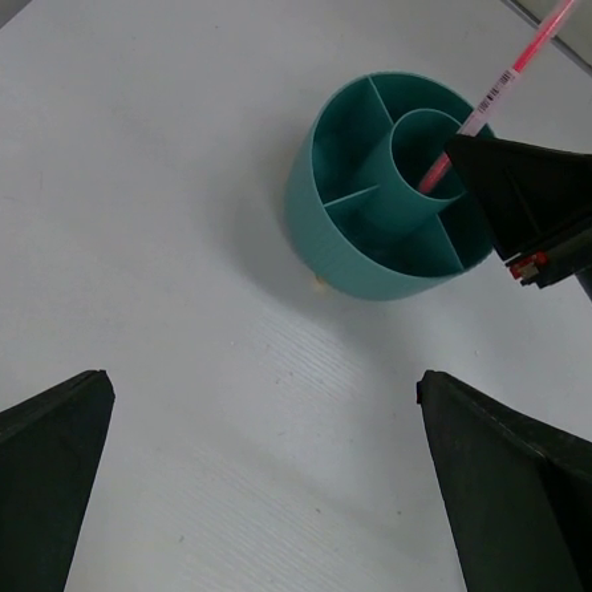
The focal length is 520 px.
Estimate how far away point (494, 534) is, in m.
0.100
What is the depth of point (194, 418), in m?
0.370
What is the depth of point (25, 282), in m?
0.359
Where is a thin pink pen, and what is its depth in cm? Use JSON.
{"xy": [474, 129], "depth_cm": 30.8}
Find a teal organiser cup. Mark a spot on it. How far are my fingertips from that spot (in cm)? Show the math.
Where the fingertips would meet: at (264, 382), depth ≈ 14.9 cm
Teal organiser cup: at (380, 239), depth ≈ 38.5 cm
Forward = object depth - fingertip depth = 38.5 - 14.9 = 23.6 cm
Right of the fingertips ≈ 7.6 cm
Down from the fingertips ≈ -8.0 cm
Straight-line distance = sqrt(forward^2 + right^2 + down^2) = sqrt(23.6^2 + 7.6^2 + (-8.0)^2) = 26.1 cm
